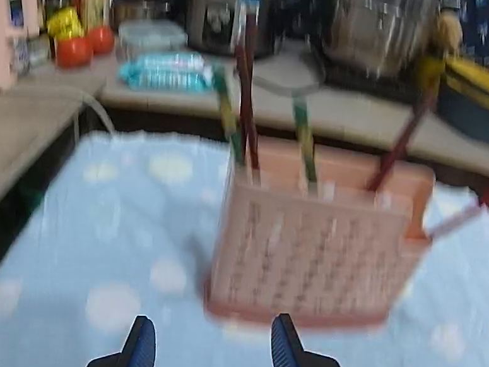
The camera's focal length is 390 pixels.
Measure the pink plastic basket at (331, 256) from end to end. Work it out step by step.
Real size ≈ 16.0 cm
Edge pixels: (307, 327), (337, 149)
Size in the image = √((337 − 307)² + (327 − 149)²) = 181 px
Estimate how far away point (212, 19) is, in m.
0.839
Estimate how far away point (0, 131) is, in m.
0.489
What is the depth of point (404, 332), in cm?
35.1
